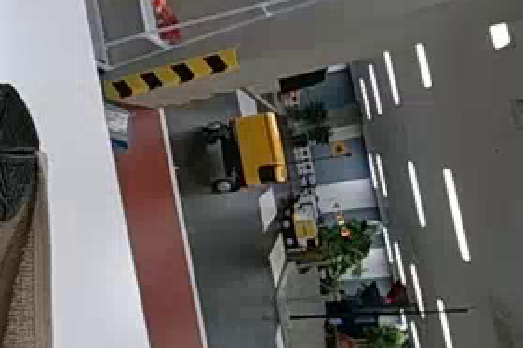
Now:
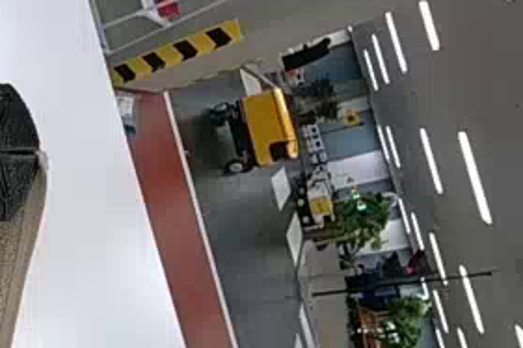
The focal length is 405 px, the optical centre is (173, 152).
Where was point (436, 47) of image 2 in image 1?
[428, 84]
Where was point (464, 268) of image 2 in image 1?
[442, 303]
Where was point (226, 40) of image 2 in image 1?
[222, 66]
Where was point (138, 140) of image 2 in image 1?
[128, 155]
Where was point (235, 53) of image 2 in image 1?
[230, 78]
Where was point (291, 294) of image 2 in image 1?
[269, 316]
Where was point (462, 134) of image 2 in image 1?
[447, 172]
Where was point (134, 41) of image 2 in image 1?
[134, 60]
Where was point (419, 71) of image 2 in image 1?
[411, 106]
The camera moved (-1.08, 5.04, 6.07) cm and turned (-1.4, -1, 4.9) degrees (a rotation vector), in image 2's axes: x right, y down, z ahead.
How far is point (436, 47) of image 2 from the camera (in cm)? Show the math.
Match in image 1: (428, 84)
Lens distortion: small
Without the rotation = (428, 84) rotated by (1.4, 1, -4.9) degrees = (432, 51)
Shift in x = 432 - 436 = -4 px, too small to triangulate
Depth ≈ 543.2 cm
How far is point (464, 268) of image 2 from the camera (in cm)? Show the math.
Match in image 1: (442, 303)
Lens distortion: small
Without the rotation = (442, 303) rotated by (1.4, 1, -4.9) degrees = (462, 270)
Shift in x = 462 - 464 = -2 px, too small to triangulate
Depth ≈ 731.7 cm
